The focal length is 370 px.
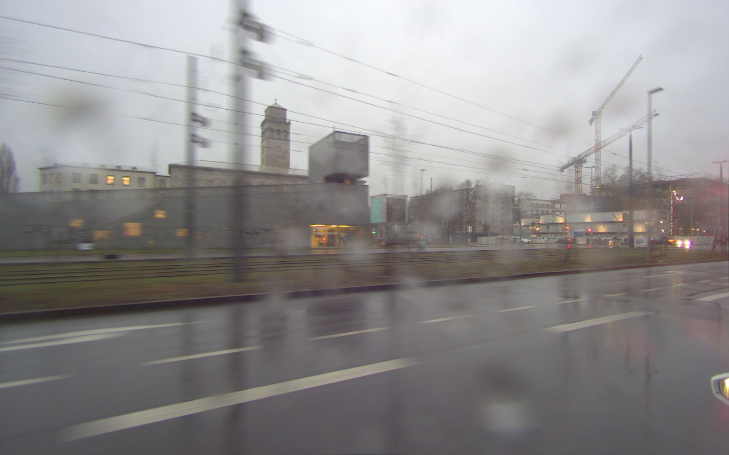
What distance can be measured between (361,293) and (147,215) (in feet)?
110

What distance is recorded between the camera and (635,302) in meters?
7.72

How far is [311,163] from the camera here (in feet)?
169

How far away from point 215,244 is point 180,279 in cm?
3031

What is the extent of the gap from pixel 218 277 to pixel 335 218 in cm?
3450

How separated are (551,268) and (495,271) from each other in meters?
2.96

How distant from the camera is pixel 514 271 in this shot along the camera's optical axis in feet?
41.5

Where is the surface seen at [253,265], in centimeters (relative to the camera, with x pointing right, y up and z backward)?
(-423, -125, -1390)

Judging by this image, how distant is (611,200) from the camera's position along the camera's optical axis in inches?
1702

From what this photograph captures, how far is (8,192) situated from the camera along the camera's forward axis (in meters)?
30.7

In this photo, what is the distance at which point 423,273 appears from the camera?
1153 centimetres

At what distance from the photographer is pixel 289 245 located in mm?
36178

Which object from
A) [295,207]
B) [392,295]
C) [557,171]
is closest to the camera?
[392,295]

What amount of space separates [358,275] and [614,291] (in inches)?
263

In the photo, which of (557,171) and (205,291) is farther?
(557,171)

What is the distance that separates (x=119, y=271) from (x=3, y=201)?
29.2 m

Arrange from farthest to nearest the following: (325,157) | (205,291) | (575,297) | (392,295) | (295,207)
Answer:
(325,157) > (295,207) > (392,295) > (575,297) > (205,291)

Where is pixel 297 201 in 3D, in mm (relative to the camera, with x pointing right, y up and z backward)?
(-7869, 3125, -42423)

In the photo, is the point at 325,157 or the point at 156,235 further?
the point at 325,157

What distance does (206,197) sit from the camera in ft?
124

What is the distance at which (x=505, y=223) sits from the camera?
1258 inches

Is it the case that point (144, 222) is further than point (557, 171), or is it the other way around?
point (144, 222)

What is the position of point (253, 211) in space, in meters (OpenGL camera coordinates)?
(-12.19, 1.90, -40.11)
